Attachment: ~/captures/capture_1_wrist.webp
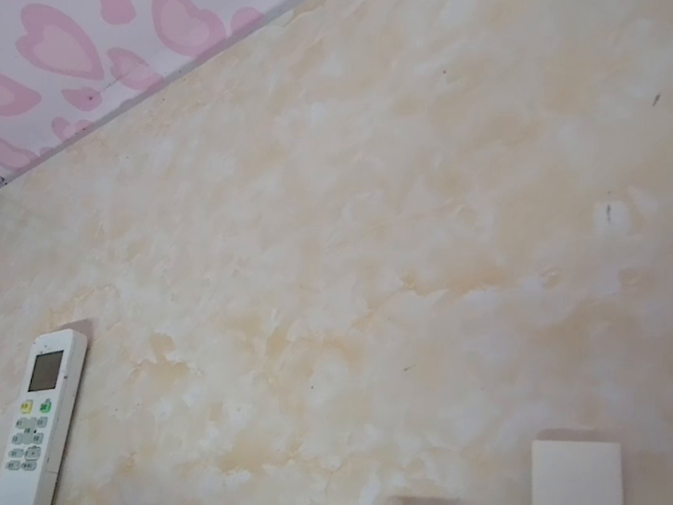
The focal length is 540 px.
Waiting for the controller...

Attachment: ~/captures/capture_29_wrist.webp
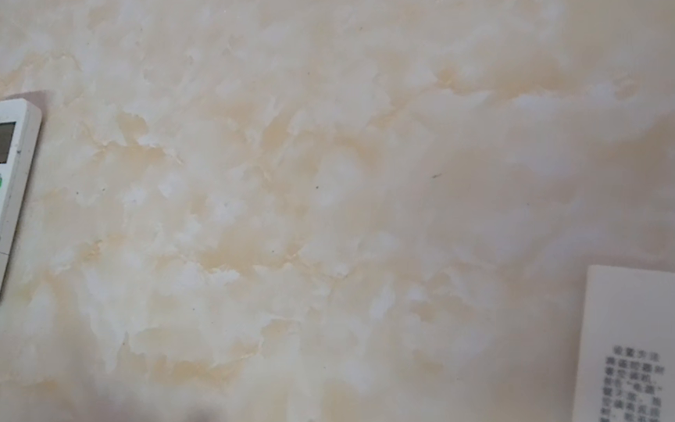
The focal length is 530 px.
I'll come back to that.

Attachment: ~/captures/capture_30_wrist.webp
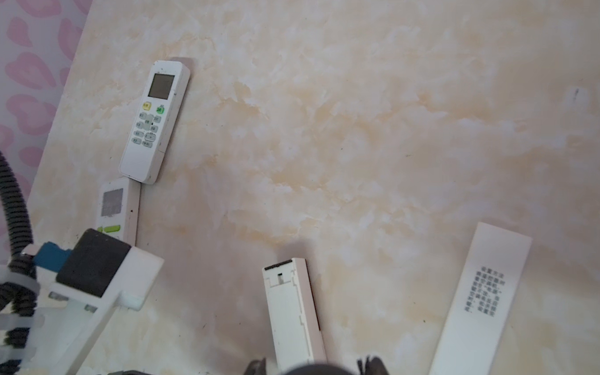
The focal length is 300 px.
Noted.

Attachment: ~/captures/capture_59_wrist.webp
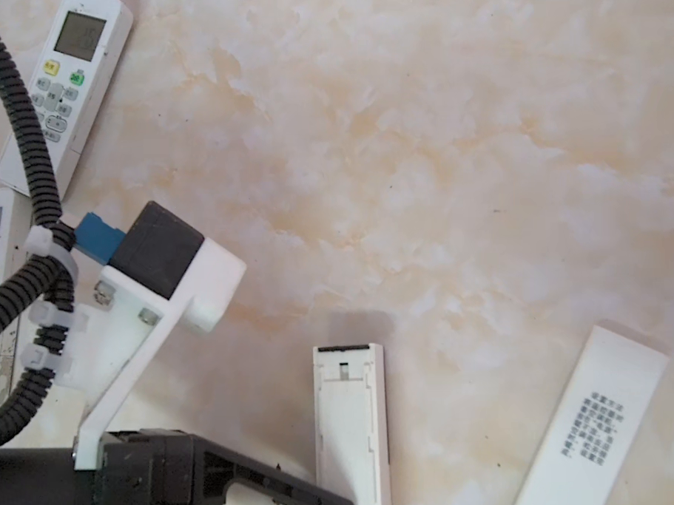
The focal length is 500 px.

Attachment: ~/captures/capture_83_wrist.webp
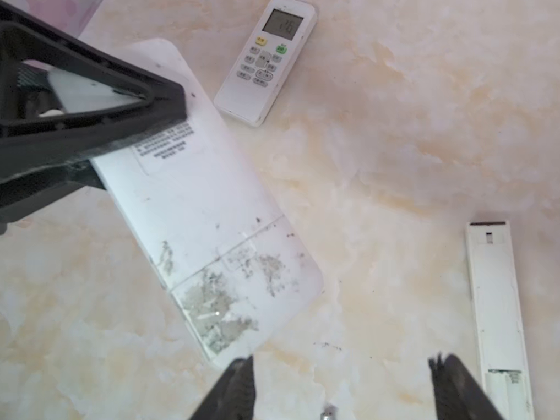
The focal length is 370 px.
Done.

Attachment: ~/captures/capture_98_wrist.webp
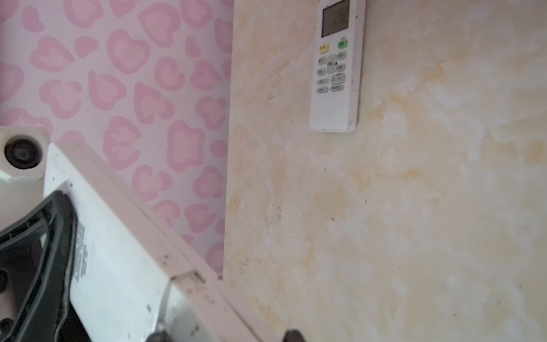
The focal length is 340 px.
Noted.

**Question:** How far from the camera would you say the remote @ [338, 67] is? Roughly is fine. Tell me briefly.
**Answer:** About 330 millimetres from the camera.

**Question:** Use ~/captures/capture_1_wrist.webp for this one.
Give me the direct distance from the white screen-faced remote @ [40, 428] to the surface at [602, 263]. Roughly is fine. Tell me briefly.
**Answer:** About 355 millimetres, straight-line.

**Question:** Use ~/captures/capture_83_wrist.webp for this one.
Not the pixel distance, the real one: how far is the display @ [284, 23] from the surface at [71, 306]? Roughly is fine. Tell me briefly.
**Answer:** approx 326 millimetres

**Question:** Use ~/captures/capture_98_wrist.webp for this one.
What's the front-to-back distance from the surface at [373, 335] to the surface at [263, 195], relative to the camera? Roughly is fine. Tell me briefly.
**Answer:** Roughly 161 millimetres farther from the camera.

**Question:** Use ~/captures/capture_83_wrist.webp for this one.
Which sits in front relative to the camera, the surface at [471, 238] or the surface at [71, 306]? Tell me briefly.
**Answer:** The surface at [471, 238], it seems.

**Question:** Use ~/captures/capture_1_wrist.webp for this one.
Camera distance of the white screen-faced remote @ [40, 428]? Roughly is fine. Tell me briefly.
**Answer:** It's about 353 millimetres away.

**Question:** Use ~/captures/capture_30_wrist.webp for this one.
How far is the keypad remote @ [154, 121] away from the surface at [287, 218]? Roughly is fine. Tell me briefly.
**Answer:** roughly 198 millimetres

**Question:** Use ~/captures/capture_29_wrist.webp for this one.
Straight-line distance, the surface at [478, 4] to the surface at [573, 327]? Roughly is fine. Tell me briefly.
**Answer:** Approximately 129 millimetres.

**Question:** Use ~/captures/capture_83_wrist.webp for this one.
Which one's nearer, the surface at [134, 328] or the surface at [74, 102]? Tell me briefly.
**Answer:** The surface at [74, 102], it seems.

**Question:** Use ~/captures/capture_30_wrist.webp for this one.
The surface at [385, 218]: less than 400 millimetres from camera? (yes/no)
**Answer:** yes

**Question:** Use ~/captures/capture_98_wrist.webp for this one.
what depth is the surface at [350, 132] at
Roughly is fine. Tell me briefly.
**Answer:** It's about 340 millimetres away.

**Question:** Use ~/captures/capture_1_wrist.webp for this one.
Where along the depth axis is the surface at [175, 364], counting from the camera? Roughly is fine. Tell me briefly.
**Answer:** The depth is 325 millimetres.

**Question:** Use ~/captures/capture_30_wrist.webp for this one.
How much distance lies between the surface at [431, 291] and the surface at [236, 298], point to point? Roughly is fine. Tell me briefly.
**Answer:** About 159 millimetres apart.

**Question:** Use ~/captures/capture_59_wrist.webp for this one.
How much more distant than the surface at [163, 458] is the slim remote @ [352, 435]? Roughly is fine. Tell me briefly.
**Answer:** That's about 61 millimetres.

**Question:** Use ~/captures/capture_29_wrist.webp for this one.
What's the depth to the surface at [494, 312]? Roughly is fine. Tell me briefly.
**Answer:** Roughly 198 millimetres.

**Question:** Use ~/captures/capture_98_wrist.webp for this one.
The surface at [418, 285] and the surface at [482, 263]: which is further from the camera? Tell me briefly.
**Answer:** Looks like the surface at [418, 285].

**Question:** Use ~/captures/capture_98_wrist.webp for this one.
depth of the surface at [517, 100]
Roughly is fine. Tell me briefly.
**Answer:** Looks like 227 millimetres.

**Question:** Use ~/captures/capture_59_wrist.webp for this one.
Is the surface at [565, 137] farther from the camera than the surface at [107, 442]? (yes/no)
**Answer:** yes

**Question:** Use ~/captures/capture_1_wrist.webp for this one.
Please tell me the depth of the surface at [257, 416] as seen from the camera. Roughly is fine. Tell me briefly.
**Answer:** Roughly 272 millimetres from the viewpoint.

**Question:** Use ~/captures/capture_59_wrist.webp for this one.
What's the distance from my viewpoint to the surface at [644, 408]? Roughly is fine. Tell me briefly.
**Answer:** 194 millimetres.

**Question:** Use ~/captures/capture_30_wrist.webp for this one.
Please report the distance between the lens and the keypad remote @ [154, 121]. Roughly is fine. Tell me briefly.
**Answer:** I'd say 341 millimetres.

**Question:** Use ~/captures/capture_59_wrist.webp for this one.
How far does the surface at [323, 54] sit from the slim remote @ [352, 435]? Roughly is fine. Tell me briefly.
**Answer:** Close to 192 millimetres.

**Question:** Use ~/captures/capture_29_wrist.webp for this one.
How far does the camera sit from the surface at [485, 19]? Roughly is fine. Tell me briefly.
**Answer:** 235 millimetres.

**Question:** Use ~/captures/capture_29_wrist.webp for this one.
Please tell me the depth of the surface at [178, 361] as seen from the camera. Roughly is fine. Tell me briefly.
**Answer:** The depth is 241 millimetres.

